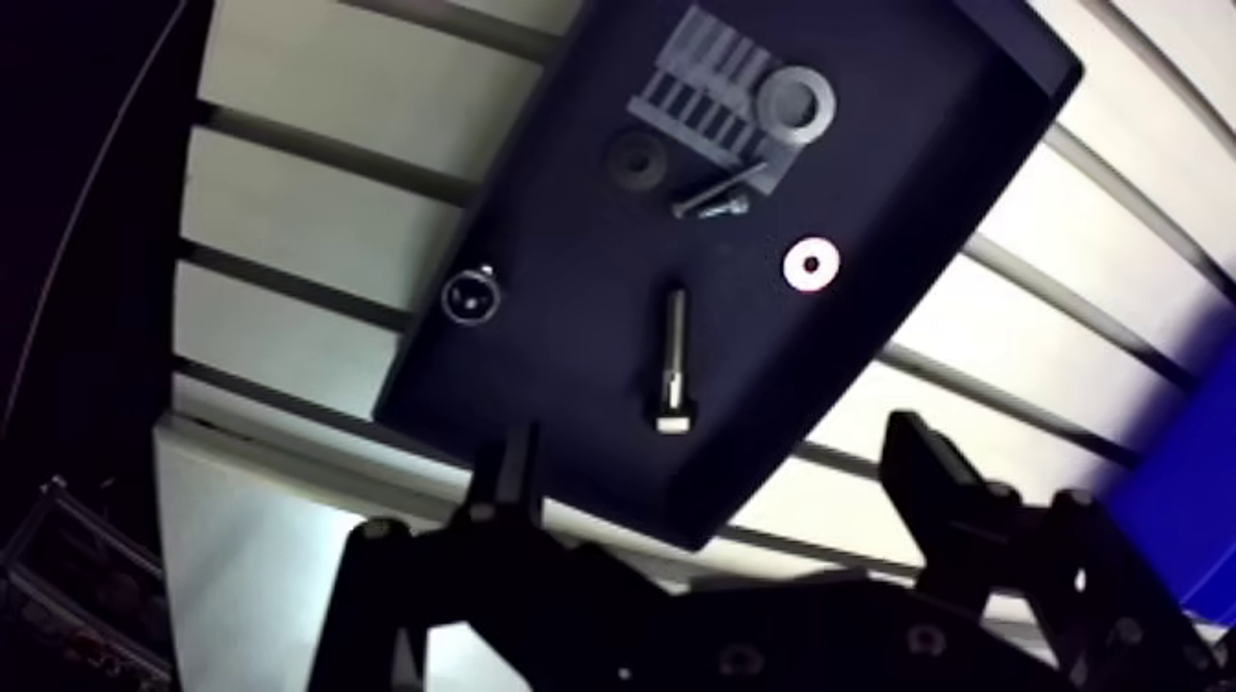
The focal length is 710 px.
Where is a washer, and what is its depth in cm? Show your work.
Location: (808, 267)
Edges: (790, 285), (832, 243)
Size in the image = sqrt((832 - 790)**2 + (285 - 243)**2) = 59 px
Real size ~ 1.9 cm
Distance from the camera = focal length * real size / size in the image = 710 * 1.9 / 59 = 22.9 cm
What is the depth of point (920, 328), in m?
0.236
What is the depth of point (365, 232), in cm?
21.4
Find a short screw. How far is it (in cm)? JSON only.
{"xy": [736, 207], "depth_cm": 19.7}
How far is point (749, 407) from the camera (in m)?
0.239
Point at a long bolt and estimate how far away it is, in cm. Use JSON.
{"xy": [675, 359], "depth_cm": 22.0}
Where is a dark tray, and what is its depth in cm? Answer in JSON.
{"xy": [550, 276], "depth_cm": 21.6}
